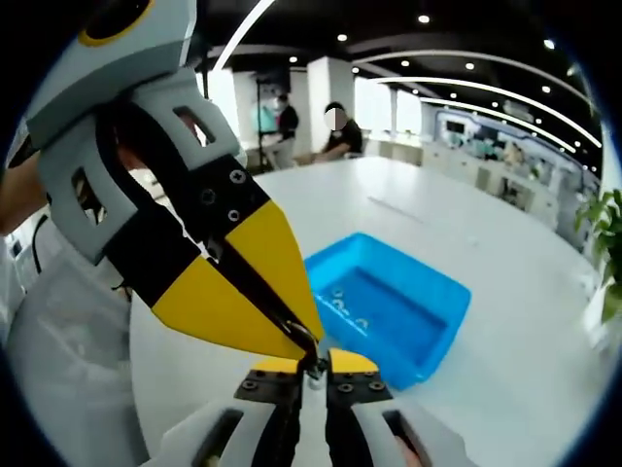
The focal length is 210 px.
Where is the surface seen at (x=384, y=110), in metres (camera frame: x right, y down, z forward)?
(1.693, -3.327, 3.909)

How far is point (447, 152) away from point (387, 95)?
313.9cm

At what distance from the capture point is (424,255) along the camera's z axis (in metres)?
0.32

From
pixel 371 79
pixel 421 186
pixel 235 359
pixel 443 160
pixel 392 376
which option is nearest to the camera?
pixel 392 376

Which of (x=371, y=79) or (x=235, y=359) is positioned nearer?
(x=235, y=359)

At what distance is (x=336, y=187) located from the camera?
23.83 inches

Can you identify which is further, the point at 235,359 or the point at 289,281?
the point at 235,359

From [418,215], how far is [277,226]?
46.4 cm

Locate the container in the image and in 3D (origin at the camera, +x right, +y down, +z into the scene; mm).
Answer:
(438,316), at (148, 80, 202)

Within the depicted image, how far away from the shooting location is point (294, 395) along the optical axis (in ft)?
0.20

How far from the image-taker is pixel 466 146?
345.1cm

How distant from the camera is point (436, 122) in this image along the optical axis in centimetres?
411.8

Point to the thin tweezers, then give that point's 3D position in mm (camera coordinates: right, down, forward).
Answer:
[302,336], at (-4, 30, 66)

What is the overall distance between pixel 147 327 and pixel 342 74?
4261 millimetres

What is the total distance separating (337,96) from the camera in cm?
299.0

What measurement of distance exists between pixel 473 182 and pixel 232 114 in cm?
372.2

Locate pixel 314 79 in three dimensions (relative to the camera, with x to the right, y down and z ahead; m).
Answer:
(0.013, -3.151, 2.860)

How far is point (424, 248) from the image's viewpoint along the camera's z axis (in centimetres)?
33.0

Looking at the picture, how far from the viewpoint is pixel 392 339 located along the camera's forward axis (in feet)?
0.63
